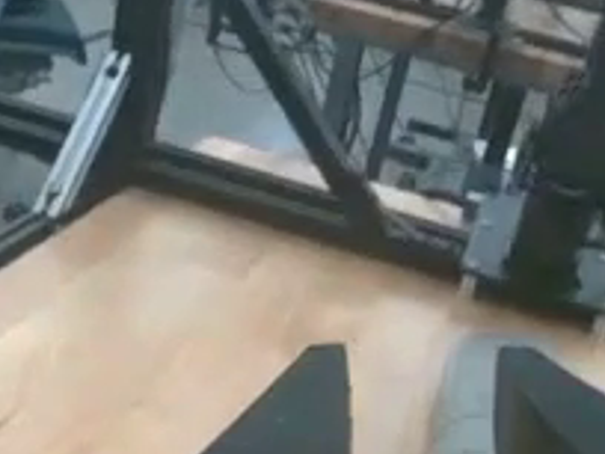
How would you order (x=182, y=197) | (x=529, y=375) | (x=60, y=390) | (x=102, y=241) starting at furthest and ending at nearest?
(x=182, y=197) → (x=102, y=241) → (x=60, y=390) → (x=529, y=375)

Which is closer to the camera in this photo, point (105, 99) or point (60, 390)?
point (60, 390)

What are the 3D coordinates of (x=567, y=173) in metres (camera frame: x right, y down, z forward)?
(0.197, -0.040, 0.709)

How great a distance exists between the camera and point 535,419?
0.09 meters

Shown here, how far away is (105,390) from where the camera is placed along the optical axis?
532 millimetres

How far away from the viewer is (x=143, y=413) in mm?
518

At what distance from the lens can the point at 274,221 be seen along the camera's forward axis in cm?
80.1

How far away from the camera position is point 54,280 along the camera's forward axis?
64.4 cm

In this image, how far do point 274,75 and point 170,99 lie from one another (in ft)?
0.41

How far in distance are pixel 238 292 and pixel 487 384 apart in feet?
0.73

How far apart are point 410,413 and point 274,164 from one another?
0.37 m

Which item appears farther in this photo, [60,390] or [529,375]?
[60,390]

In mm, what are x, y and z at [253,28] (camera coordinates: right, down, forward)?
(-38, -157, 760)

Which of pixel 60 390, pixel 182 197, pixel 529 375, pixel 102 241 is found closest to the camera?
pixel 529 375

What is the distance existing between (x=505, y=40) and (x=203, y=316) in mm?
1453

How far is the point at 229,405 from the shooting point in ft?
1.78

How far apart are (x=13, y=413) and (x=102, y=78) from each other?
0.36 meters

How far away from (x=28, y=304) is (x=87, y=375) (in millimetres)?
88

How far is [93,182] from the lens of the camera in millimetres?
776

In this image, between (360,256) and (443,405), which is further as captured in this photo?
(360,256)

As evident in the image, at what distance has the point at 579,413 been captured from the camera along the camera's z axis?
3.41 inches

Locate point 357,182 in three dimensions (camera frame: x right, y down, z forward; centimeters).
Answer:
(4.5, -3.6, 78.5)

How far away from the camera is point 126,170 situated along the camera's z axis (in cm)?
81.2
